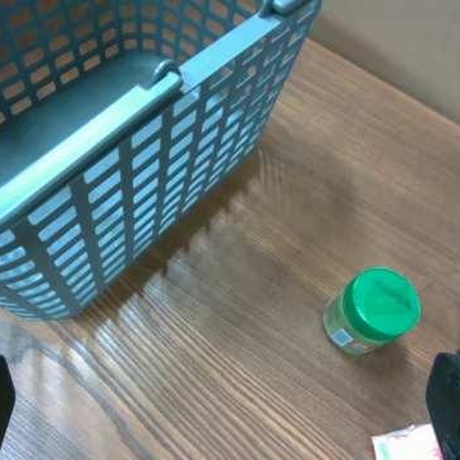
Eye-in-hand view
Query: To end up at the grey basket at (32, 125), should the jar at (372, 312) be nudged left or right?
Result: Left.
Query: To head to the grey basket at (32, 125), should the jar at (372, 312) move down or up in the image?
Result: Up.
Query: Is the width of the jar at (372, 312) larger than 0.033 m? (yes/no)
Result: Yes.
